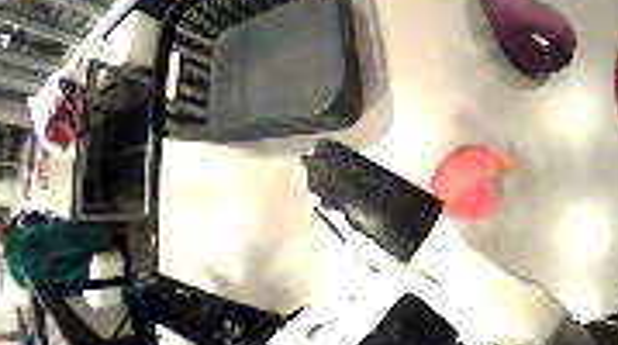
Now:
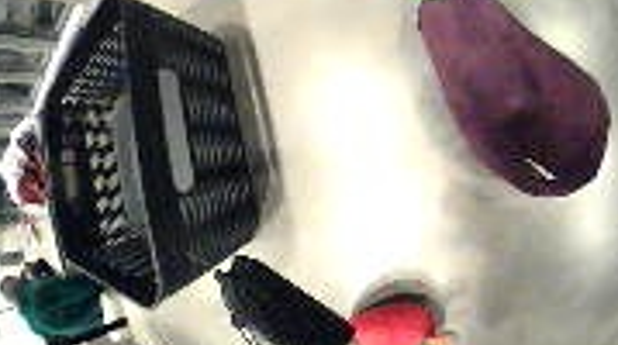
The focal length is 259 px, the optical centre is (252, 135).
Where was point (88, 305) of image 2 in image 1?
[78, 262]
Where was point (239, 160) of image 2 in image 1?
[358, 62]
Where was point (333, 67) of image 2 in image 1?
[427, 14]
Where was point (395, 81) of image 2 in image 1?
[464, 25]
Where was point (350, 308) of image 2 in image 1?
[433, 172]
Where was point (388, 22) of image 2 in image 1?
out of view
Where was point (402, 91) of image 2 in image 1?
[467, 30]
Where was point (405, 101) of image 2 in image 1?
[469, 35]
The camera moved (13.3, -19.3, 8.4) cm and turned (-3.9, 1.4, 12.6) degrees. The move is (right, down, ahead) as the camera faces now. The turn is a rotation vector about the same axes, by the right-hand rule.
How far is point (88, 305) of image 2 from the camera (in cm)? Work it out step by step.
In image 1: (78, 262)
Lens distortion: too large to triangulate
Depth by eye ~ 155.2 cm
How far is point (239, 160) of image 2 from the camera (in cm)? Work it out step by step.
In image 1: (358, 62)
Lens distortion: too large to triangulate
Depth by eye ~ 27.7 cm
